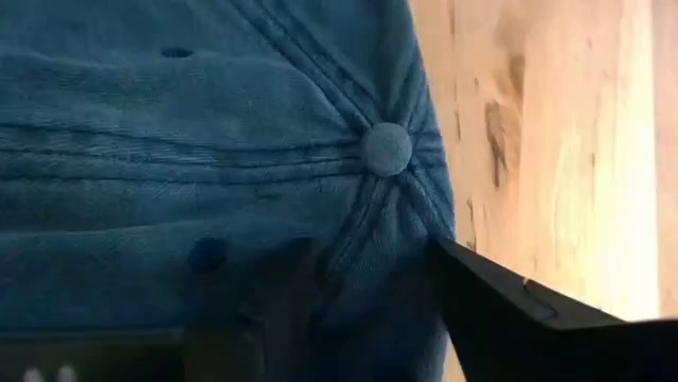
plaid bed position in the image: plaid bed not found
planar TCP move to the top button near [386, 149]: right 0.003 m, then up 0.031 m
